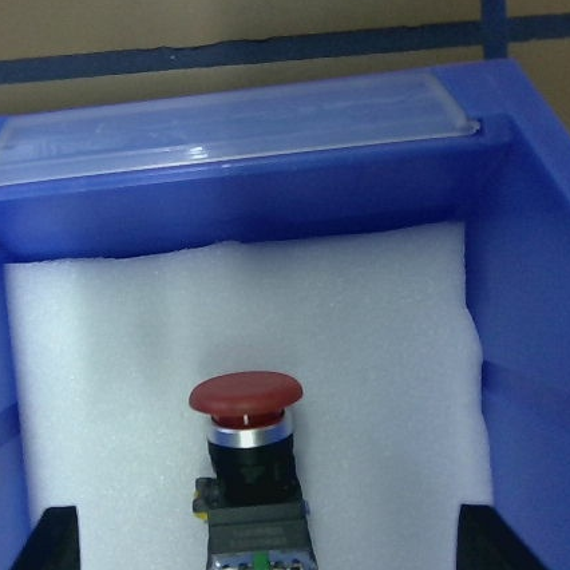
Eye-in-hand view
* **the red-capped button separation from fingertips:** 4.5 cm
